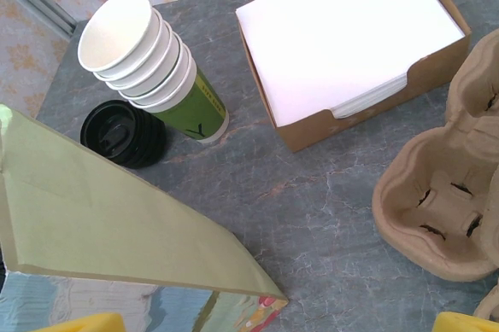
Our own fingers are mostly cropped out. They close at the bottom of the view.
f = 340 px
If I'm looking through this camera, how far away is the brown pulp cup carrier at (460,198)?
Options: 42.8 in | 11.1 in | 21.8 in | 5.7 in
11.1 in
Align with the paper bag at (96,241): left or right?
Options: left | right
left
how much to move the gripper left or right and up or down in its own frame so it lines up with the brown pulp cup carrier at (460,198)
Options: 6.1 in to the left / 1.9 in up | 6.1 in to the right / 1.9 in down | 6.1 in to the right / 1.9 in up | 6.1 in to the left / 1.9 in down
6.1 in to the right / 1.9 in down
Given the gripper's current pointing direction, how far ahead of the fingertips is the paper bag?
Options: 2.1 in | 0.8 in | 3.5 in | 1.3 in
2.1 in
